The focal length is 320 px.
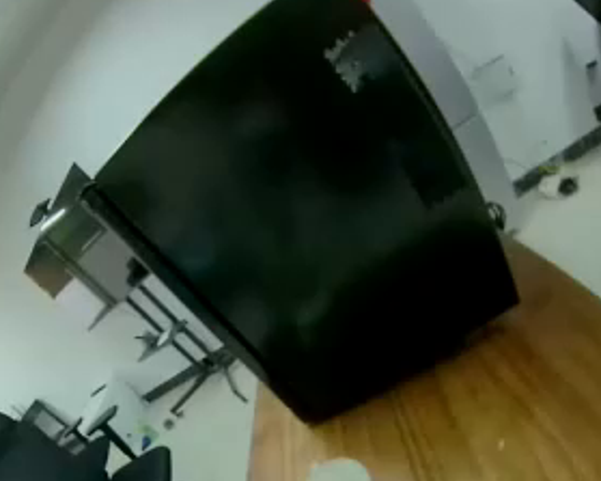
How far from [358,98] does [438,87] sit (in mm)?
1382

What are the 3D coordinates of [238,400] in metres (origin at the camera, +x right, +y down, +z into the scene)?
(-0.391, 1.037, 1.919)

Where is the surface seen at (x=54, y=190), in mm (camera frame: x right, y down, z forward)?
(-1689, -458, 1959)

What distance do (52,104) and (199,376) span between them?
2.303m

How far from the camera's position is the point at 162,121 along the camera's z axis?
0.328 metres

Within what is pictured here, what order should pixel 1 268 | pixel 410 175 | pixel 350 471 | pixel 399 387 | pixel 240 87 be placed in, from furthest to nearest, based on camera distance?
pixel 1 268, pixel 399 387, pixel 410 175, pixel 240 87, pixel 350 471

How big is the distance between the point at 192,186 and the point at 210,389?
2.298m

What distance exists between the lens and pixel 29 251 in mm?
2083

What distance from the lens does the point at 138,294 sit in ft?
7.075

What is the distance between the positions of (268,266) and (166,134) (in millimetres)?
184

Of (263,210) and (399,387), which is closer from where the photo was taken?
(263,210)

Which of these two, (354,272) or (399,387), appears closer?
(354,272)

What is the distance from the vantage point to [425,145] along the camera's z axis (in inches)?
14.07

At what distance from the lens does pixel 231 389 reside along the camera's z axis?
2025mm

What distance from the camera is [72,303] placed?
6.930 feet

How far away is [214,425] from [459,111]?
7.319ft

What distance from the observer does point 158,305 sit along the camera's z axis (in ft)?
6.957

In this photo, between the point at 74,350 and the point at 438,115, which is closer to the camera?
the point at 438,115

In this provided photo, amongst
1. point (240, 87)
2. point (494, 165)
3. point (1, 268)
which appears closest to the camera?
point (240, 87)

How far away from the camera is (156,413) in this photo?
241.7cm

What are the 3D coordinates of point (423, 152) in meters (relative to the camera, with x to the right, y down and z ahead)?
(0.131, -0.097, 0.359)

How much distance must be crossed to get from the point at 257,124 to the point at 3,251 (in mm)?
2956

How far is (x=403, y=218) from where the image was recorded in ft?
1.245
